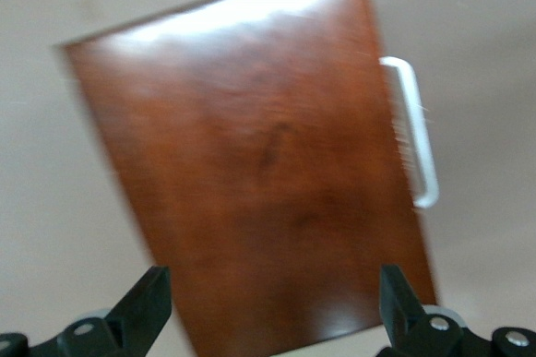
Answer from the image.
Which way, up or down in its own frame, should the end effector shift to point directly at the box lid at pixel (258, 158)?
Up.
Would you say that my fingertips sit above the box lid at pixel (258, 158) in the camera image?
No.
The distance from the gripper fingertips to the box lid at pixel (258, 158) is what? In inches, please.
6.3in.
